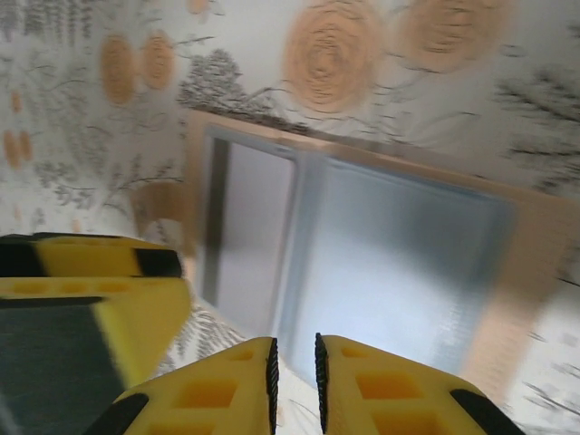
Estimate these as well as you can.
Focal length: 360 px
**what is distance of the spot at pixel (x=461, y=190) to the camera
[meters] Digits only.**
0.110

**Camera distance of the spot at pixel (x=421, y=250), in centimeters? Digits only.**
11.9

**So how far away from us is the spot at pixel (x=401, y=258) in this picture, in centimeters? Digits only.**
12.4

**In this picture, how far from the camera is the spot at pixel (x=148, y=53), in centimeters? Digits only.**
19.0

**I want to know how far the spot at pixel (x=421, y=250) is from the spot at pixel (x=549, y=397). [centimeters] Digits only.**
5.7

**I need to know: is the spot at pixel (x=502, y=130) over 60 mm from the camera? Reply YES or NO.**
YES

